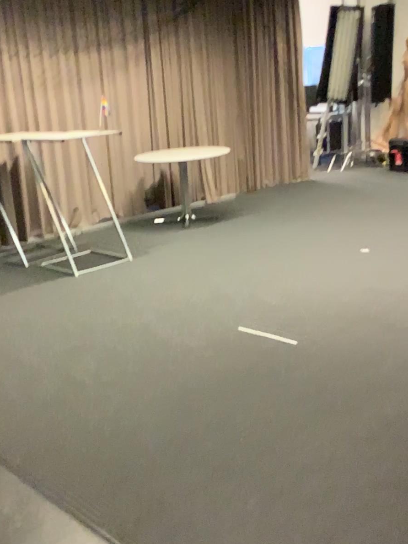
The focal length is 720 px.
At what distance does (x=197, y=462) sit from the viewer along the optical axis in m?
2.88

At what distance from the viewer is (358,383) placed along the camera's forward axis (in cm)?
352

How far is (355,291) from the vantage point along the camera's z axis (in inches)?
194

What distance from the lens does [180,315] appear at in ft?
15.4

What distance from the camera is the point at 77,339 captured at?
4357 millimetres

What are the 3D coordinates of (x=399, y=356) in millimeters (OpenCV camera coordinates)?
(1010, 435, 3802)

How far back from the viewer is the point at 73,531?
2.51m

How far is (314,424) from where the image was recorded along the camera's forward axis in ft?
10.3

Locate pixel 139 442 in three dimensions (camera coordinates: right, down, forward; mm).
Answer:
(-274, 718, 3071)

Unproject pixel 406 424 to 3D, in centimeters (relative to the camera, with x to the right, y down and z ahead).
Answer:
(85, 64, 309)

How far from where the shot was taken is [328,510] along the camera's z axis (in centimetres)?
254

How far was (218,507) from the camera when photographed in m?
2.58
